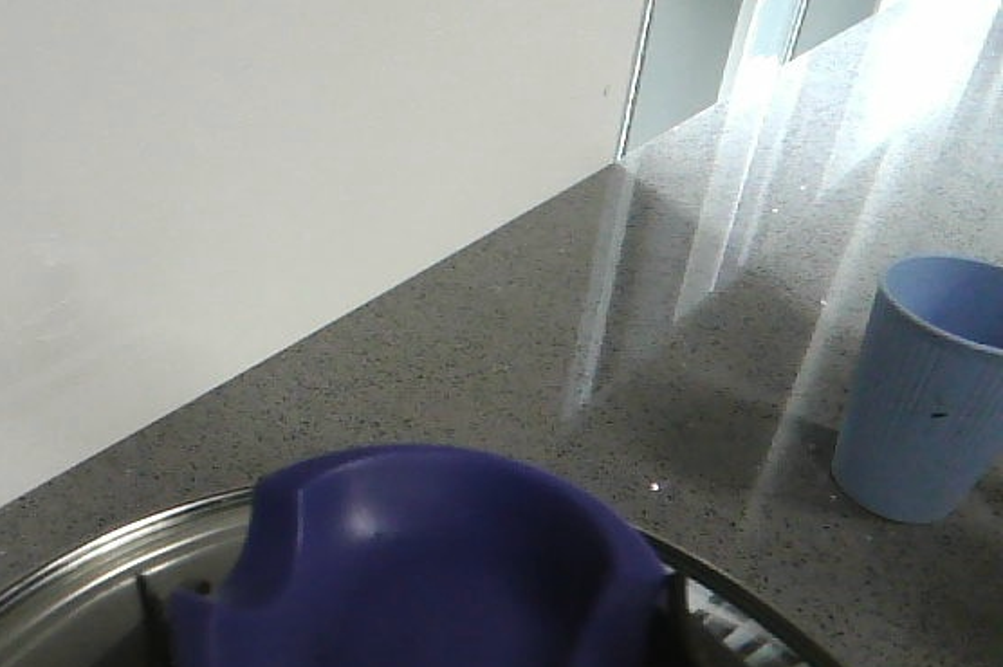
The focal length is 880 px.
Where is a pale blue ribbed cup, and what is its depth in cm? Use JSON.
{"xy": [920, 438], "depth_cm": 37.7}
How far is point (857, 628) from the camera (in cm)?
35.6
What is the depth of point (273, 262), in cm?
46.5
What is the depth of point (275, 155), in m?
0.434
